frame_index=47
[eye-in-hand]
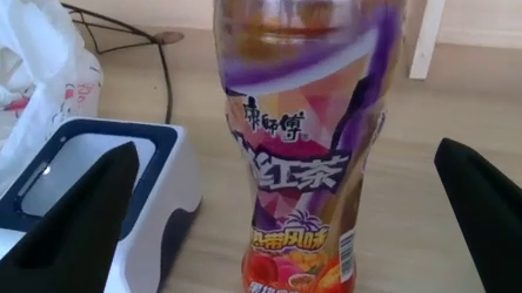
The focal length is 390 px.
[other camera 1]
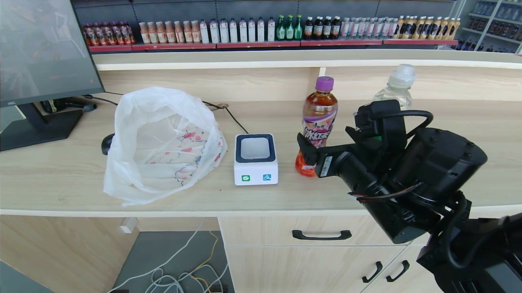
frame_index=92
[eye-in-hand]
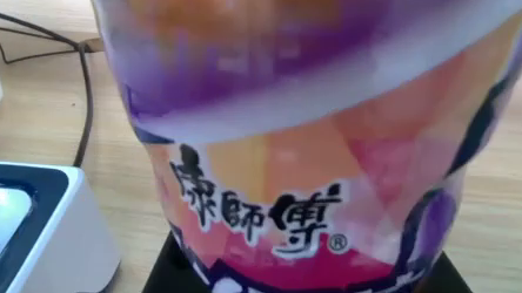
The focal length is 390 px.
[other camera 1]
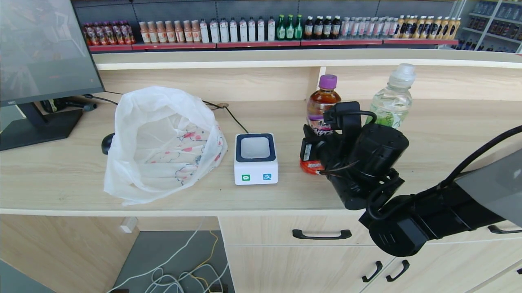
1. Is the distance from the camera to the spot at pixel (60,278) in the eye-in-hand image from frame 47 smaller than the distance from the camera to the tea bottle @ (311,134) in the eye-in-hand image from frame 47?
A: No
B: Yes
B: Yes
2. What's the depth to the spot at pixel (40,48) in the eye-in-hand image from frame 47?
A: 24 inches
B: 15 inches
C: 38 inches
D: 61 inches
B: 15 inches
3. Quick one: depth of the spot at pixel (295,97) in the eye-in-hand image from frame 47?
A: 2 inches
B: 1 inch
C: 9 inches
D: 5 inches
D: 5 inches
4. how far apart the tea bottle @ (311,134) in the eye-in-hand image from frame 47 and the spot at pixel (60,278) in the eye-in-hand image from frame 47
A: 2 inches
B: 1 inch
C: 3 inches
C: 3 inches
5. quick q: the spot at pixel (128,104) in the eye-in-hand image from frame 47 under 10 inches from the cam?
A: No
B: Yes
A: No
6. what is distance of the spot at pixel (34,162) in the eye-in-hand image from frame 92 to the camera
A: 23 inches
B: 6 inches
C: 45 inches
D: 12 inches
D: 12 inches
